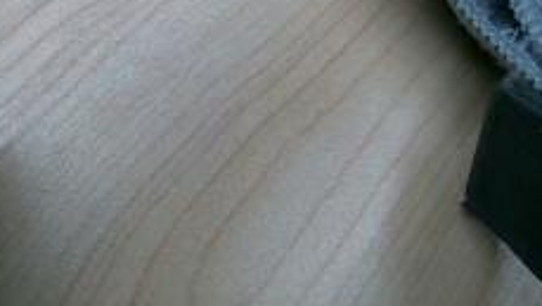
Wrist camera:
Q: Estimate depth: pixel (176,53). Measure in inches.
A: approximately 4 inches
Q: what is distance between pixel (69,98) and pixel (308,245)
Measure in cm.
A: approximately 5 centimetres
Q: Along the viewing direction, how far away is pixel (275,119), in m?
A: approximately 0.10 metres
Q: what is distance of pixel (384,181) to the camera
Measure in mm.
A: approximately 103 millimetres
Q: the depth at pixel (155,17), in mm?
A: approximately 107 millimetres
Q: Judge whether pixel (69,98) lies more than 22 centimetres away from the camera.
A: no
